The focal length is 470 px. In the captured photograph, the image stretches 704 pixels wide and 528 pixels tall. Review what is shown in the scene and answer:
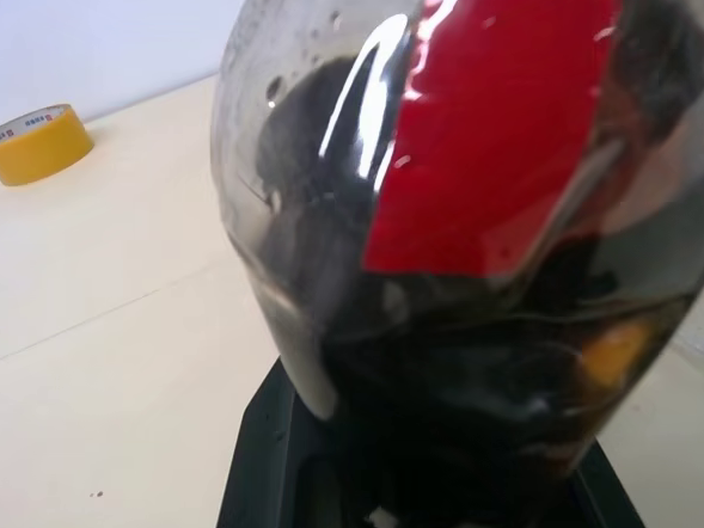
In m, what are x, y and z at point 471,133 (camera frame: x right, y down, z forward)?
(0.015, -0.017, 0.060)

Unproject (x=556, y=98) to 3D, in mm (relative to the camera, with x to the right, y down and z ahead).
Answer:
(24, -19, 54)

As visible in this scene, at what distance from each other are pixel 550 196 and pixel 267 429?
49 mm

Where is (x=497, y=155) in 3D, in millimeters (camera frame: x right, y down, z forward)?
(19, -14, 61)

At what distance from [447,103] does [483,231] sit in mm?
17

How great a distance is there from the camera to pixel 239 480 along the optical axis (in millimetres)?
57

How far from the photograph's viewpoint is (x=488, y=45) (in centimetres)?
5.4

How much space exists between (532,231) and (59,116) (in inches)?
18.03

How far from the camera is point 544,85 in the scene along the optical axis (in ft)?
0.176

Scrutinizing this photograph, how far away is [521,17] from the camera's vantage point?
5.3 centimetres

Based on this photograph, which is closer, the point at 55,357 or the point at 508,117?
the point at 508,117

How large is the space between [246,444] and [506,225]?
4.5 centimetres

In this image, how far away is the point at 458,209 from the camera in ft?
0.205

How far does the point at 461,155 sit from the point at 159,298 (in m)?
0.199

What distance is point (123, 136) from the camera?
17.30 inches

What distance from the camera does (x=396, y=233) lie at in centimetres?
6.5

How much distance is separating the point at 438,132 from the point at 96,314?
0.219m

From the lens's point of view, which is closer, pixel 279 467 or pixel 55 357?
pixel 279 467

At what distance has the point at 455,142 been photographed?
0.198ft

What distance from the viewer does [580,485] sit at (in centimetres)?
6.0
